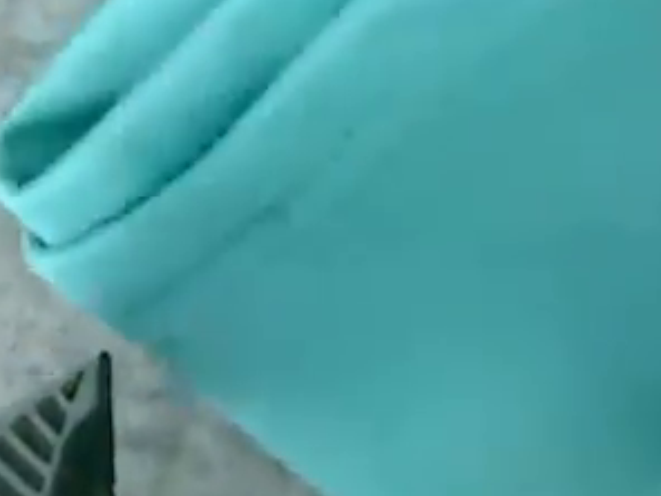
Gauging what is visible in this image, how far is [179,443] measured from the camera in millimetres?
160

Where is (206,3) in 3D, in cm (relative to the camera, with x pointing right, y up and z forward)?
(-1.5, 3.0, 12.2)

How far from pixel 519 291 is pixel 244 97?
46 millimetres

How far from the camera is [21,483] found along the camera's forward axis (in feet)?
0.34

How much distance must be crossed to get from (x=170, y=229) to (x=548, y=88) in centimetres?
4.9

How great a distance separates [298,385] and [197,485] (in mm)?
33

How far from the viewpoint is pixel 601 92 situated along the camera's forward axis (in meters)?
0.13

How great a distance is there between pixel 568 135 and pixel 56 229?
0.06 m

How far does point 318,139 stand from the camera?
0.419ft

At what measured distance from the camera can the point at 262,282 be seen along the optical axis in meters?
0.14

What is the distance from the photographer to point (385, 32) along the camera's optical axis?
124 millimetres

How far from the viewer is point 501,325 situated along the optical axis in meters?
0.14

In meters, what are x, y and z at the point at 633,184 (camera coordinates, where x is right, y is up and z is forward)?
(0.037, 0.008, 0.135)

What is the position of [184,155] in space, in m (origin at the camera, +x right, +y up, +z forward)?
(-0.018, 0.011, 0.123)

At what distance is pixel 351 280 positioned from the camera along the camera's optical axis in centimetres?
13.7

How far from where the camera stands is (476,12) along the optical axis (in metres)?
0.13

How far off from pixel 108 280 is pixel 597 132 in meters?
0.06

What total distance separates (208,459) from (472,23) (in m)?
0.08
